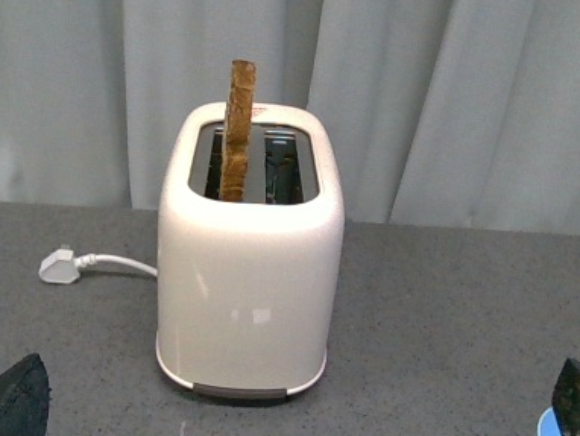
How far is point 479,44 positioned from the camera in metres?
0.624

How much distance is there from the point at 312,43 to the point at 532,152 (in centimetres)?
27.3

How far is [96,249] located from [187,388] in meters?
0.238

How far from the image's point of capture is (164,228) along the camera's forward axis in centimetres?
40.5

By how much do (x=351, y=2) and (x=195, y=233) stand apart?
32.5 centimetres

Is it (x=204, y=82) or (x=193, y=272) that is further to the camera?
(x=204, y=82)

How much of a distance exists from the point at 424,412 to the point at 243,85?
0.285 m

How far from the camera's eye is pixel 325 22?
60.9 centimetres

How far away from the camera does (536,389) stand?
512 millimetres

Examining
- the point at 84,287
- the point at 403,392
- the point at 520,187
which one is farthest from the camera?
the point at 520,187

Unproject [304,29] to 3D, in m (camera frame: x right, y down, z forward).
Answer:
(0.014, -0.193, 0.644)

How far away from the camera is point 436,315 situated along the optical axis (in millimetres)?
589

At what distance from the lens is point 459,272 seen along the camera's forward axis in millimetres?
658

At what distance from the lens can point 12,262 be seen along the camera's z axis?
597 millimetres

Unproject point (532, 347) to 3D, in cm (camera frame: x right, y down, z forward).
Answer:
(22.0, 11.8, 56.2)

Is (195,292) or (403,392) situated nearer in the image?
(195,292)

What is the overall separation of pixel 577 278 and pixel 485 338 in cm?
17.3

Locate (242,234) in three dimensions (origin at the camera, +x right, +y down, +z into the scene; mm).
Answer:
(-31, 11, 388)

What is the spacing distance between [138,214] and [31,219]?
0.122 m

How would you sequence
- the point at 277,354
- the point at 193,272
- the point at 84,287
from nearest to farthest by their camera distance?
1. the point at 193,272
2. the point at 277,354
3. the point at 84,287

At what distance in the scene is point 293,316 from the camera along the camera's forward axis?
42.2 cm

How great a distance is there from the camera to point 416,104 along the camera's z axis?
67.1cm

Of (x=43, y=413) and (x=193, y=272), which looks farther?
(x=193, y=272)
